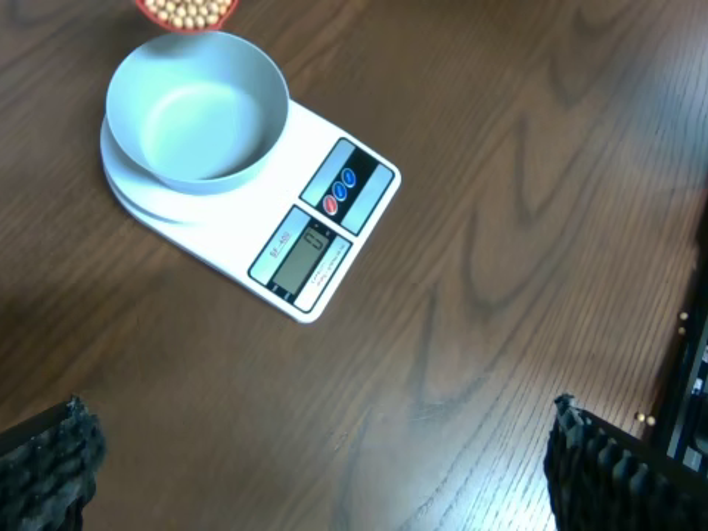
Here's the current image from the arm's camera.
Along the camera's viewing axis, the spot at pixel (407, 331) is 377 mm out.
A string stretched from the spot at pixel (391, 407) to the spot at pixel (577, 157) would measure 292 mm.
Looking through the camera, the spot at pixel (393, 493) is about 339 mm away.
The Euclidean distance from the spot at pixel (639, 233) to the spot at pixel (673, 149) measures 107 mm.
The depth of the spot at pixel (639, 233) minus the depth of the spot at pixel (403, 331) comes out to 66 mm.
